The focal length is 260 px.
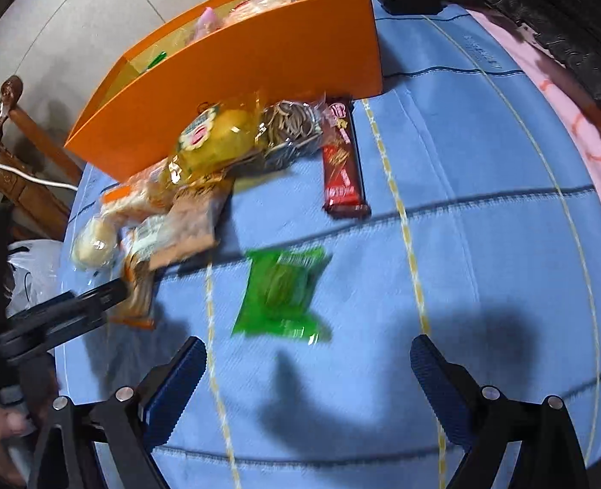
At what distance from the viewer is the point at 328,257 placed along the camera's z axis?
180 millimetres

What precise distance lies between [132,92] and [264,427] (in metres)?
0.290

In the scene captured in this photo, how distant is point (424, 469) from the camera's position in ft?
0.361

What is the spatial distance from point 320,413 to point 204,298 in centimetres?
12.4

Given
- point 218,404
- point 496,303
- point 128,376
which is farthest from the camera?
point 128,376

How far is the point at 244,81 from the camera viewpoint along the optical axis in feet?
0.625

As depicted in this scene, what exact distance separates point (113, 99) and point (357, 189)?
0.755 ft

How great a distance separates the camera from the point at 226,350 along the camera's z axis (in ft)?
0.589

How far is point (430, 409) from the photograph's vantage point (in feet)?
0.413

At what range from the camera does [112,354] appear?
0.214 metres

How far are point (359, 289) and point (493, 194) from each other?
128 mm

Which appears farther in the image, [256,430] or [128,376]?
[128,376]

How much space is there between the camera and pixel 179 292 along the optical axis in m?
0.209

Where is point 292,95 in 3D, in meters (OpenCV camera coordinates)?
(-0.008, -0.135, 0.212)

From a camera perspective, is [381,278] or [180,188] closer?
[381,278]

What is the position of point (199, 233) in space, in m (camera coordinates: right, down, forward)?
(-0.073, -0.008, 0.181)

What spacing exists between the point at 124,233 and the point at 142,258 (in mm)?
107

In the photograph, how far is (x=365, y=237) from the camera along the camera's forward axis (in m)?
0.177

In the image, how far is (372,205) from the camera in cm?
18.4

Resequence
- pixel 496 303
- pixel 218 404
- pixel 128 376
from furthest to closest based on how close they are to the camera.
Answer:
pixel 128 376, pixel 218 404, pixel 496 303

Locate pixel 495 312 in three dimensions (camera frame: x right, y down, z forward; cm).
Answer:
(12.6, 4.2, 13.3)

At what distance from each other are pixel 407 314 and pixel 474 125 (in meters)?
0.177

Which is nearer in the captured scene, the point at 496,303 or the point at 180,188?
the point at 496,303
